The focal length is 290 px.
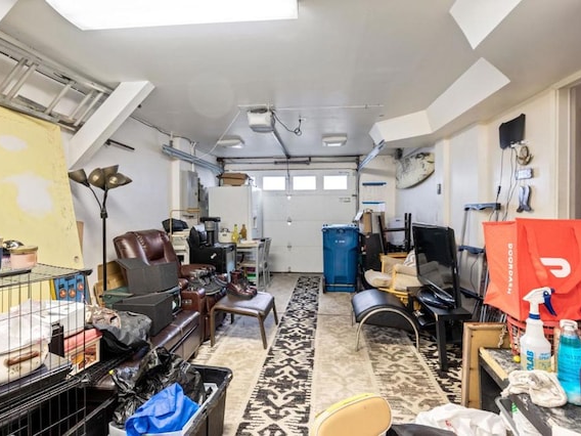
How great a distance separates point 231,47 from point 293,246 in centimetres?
482

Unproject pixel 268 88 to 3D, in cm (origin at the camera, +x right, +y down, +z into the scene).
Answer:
(-21, -125, 278)

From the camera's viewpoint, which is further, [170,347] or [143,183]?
[143,183]

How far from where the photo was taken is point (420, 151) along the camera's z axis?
4.76m

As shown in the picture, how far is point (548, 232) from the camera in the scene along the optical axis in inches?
51.7

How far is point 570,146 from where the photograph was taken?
2125 mm

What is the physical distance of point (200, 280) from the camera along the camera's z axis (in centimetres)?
326

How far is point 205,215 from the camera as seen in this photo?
18.0ft

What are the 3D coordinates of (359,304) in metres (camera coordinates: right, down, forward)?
(0.70, 0.87, 2.91)

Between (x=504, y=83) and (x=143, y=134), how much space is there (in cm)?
385

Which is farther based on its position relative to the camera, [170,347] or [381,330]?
[381,330]

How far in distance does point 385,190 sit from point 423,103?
302cm

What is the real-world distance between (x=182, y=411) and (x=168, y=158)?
3760 mm

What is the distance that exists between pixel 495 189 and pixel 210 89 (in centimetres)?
301

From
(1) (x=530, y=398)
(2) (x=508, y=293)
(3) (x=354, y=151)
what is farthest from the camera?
(3) (x=354, y=151)

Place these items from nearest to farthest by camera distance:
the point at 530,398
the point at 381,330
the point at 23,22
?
the point at 530,398 → the point at 23,22 → the point at 381,330

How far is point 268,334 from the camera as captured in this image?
3151 mm

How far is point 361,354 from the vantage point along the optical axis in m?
2.68

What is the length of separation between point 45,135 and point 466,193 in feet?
13.4

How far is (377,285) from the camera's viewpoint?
137 inches

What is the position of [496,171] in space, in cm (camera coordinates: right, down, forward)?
(207, -47, 291)

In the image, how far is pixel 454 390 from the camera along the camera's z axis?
83.0 inches

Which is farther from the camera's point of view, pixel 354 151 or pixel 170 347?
pixel 354 151
